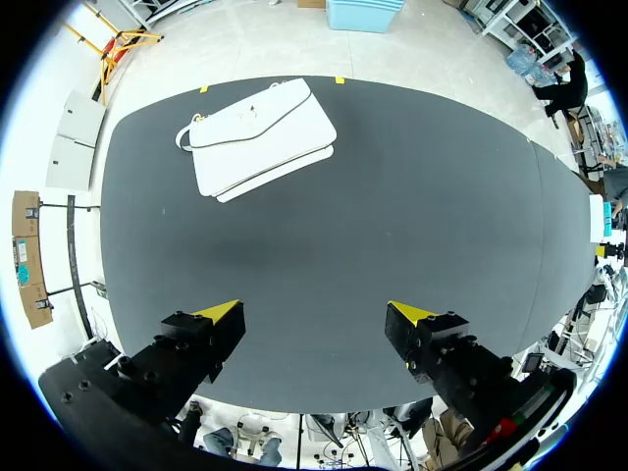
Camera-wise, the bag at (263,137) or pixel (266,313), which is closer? the bag at (263,137)
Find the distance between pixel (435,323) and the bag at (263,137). around 270 mm
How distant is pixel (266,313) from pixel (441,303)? around 319 mm
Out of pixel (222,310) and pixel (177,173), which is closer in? pixel (222,310)
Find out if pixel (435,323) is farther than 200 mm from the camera no
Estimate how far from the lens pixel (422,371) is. around 65 mm
